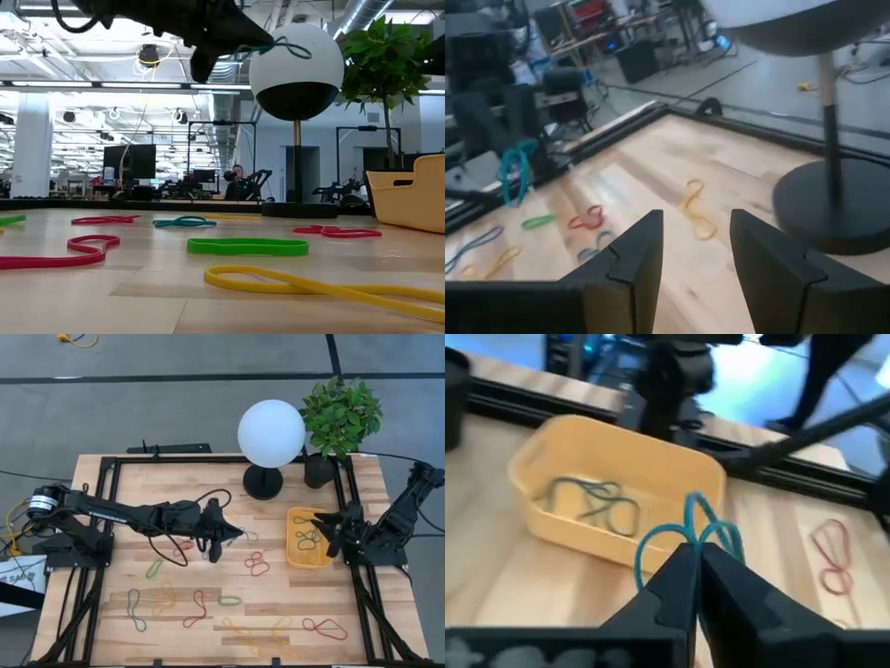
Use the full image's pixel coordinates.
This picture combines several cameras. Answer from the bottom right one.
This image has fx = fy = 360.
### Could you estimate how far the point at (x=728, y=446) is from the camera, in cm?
It's 58.3 centimetres away.

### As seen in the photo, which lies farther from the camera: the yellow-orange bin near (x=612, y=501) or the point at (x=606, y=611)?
I think the yellow-orange bin near (x=612, y=501).

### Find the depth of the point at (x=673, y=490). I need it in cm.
Its depth is about 45.8 centimetres.

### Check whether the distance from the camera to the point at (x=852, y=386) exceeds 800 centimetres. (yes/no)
no

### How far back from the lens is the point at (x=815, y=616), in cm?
I'd estimate 6.4 centimetres.

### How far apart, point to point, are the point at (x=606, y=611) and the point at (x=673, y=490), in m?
They're about 0.180 metres apart.

